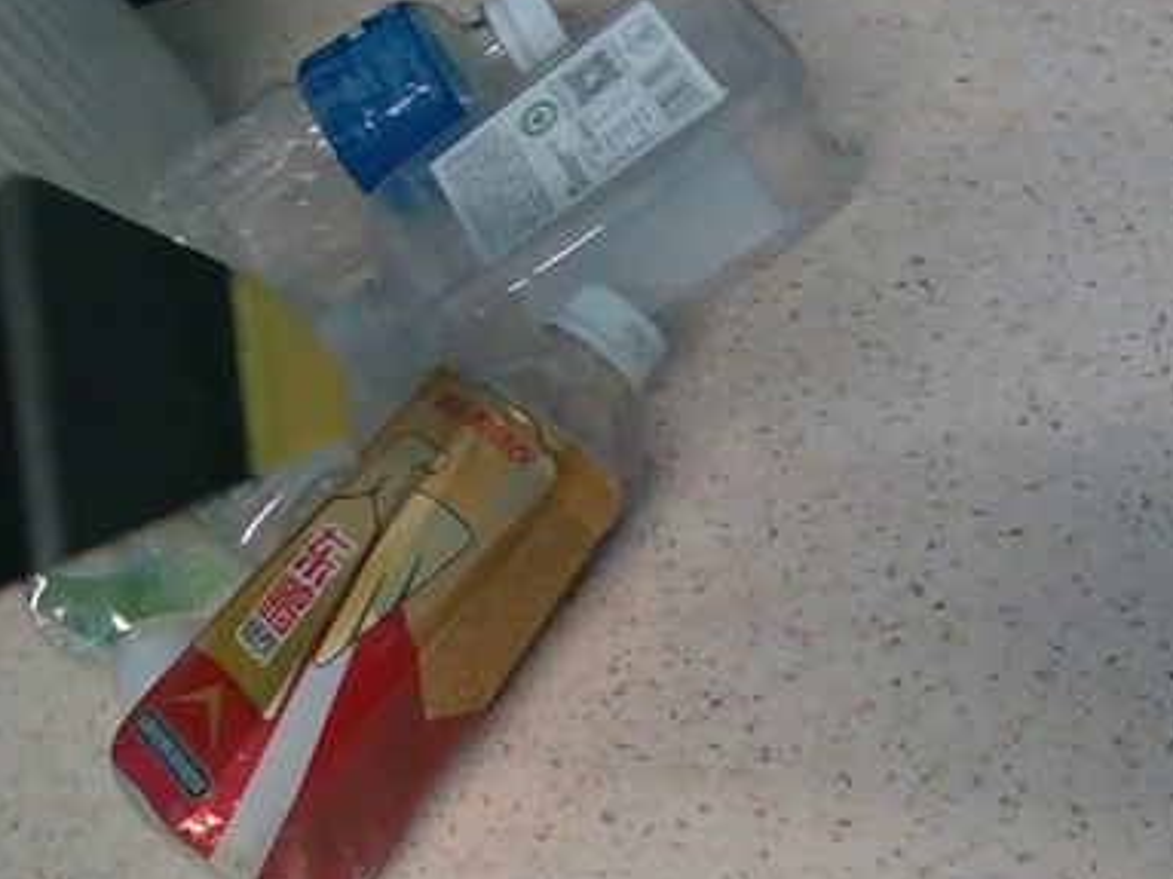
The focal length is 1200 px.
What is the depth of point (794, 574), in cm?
31.9
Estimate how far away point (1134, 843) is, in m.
0.254
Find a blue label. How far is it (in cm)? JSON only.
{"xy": [387, 90], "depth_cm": 40.1}
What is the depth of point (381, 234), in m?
0.376
